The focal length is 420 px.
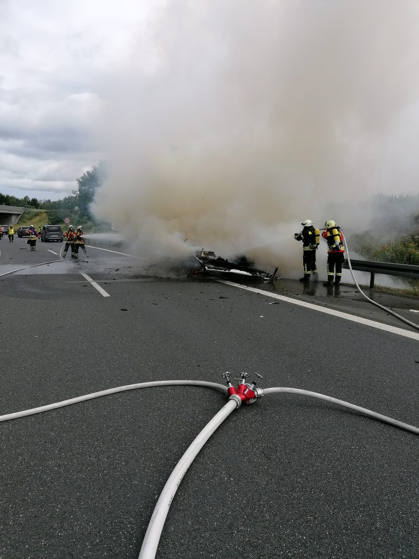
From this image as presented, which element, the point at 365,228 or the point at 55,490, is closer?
the point at 55,490

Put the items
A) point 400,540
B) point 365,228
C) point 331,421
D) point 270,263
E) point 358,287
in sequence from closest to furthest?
point 400,540 < point 331,421 < point 358,287 < point 270,263 < point 365,228

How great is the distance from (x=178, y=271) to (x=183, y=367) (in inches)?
307

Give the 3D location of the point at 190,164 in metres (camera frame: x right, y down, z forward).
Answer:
(-0.54, -3.28, 11.84)

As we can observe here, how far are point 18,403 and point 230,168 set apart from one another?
9590mm

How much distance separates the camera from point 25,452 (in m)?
2.54

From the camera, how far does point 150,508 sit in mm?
2041

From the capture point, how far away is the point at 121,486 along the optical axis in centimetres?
222

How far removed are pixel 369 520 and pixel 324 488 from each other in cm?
28

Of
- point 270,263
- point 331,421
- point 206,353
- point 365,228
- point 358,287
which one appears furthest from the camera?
point 365,228

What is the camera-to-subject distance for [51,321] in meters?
6.04

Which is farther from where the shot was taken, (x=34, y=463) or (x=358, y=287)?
(x=358, y=287)

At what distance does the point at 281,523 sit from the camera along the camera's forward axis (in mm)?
1944

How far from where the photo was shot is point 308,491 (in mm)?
2176

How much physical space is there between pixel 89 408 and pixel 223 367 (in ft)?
4.46

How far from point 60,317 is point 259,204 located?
6.80m

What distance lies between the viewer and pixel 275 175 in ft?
37.2

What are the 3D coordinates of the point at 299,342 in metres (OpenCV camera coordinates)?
(1.07, 0.75, 4.92)

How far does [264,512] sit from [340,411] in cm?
131

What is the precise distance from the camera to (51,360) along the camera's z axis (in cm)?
428

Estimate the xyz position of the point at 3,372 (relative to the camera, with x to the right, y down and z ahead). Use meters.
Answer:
(-1.92, 0.87, 3.88)

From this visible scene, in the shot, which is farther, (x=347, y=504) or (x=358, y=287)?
(x=358, y=287)

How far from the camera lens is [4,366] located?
407 centimetres
